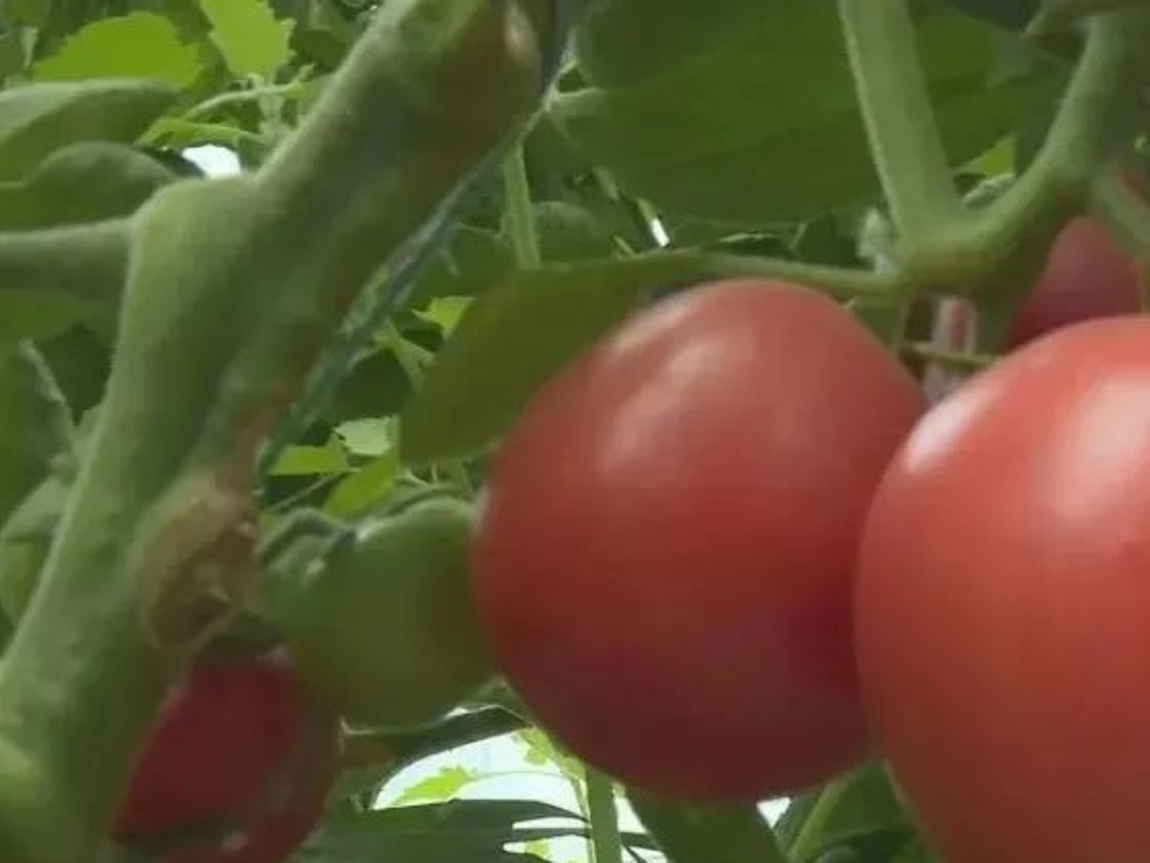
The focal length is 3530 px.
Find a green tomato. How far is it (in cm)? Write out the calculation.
Location: (390, 618)
Opposite edges: (355, 724), (431, 497)
Size in pixels = √((431 - 355)² + (724 - 497)²) = 239 px
True size ≈ 3.3 cm
Depth = focal length × true size / size in pixels = 3530 × 3.3 / 239 = 48.7 cm
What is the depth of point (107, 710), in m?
0.430
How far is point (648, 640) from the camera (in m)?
0.444
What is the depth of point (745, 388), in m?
0.444
